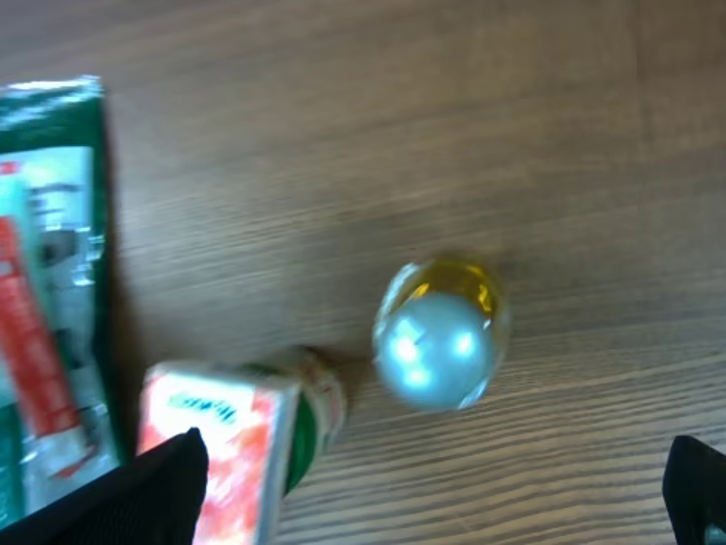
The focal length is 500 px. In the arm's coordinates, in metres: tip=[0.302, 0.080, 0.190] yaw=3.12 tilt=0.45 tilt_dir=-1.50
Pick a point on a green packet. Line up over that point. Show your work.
Green packet: pixel (28, 148)
Going straight down, the gripper lands at: (440, 411)
Gap right in the image ~ -0.257 m
Gap up in the image ~ 0.116 m
Image right, in the arm's axes = (cos(yaw), sin(yaw)) = (cos(3.12), sin(3.12)) = (-1.000, 0.022)
Image up, in the arm's axes = (-sin(yaw), cos(yaw)) = (-0.022, -1.000)
Move = gap right * image right + gap up * image up = -0.257 * (-1.000, 0.022) + 0.116 * (-0.022, -1.000) = (0.254, -0.122) m
New position = tip + move = (0.302, 0.080) + (0.254, -0.122) = (0.556, -0.042) m
Distance to move = sqrt(0.254**2 + (-0.122)**2) = 0.282 m
Lined up to begin with (within 0.02 m)? 0.282 >= 0.02, so no
